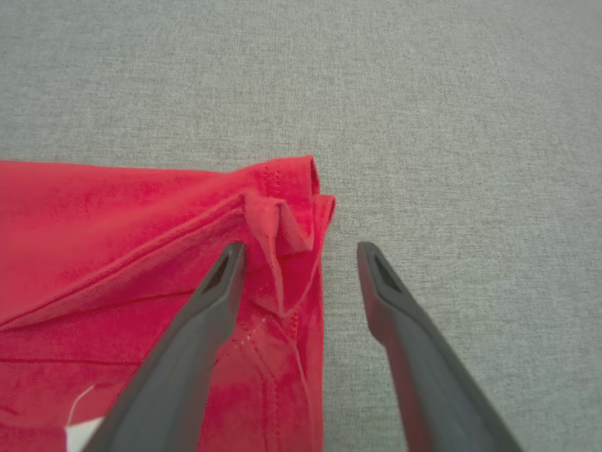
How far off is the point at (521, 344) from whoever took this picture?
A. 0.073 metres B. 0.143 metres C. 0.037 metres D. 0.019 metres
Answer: B
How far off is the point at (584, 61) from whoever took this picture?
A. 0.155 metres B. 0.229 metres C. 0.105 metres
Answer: B
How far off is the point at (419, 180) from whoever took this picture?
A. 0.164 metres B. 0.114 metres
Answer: A
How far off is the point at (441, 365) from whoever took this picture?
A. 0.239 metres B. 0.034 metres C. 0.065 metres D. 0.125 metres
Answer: C
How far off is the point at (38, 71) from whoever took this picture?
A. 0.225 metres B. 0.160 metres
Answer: B
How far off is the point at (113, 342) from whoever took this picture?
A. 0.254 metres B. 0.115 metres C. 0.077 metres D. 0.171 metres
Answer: B
